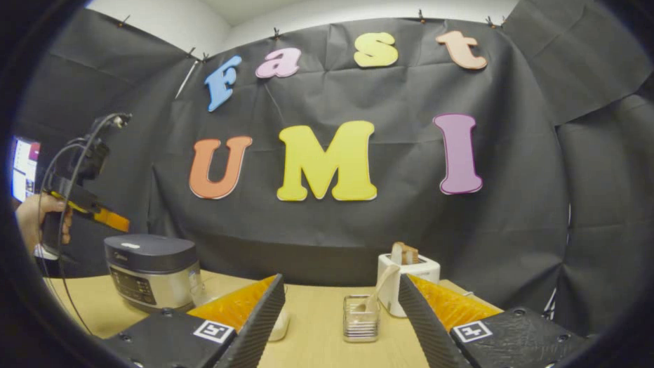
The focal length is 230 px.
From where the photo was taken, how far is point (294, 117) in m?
0.863

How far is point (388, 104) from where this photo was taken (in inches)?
30.67

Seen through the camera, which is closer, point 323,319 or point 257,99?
point 323,319

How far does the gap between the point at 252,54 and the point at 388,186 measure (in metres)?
1.070

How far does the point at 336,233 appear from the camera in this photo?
0.726 meters

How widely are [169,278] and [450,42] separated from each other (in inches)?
52.76

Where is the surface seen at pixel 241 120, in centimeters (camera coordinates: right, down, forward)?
(-37.4, -31.8, 93.2)

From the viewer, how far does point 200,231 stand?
0.834 metres

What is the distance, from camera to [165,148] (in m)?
0.992

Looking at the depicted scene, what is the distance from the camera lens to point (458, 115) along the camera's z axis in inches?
26.83

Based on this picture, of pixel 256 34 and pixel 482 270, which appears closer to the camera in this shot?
pixel 482 270

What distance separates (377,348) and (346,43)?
1235mm

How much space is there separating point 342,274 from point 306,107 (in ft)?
2.297

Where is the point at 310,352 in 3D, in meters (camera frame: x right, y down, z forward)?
(-0.035, 0.337, 0.305)

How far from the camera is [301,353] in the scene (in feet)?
0.980

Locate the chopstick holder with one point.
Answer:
(361, 319)

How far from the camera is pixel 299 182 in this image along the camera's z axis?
796 millimetres

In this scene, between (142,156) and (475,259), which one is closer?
(475,259)

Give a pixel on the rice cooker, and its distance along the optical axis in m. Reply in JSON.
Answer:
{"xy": [152, 271], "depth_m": 0.320}
